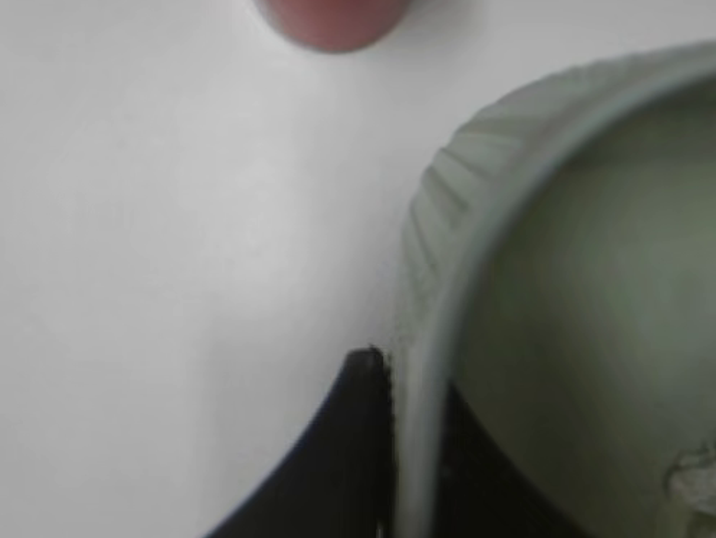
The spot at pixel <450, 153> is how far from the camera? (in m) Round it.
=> 0.22m
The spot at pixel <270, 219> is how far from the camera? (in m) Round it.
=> 0.23m
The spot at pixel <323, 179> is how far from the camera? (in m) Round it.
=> 0.23m
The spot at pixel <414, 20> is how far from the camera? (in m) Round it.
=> 0.23m
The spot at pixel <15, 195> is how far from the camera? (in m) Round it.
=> 0.23m
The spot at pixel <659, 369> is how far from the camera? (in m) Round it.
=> 0.18m
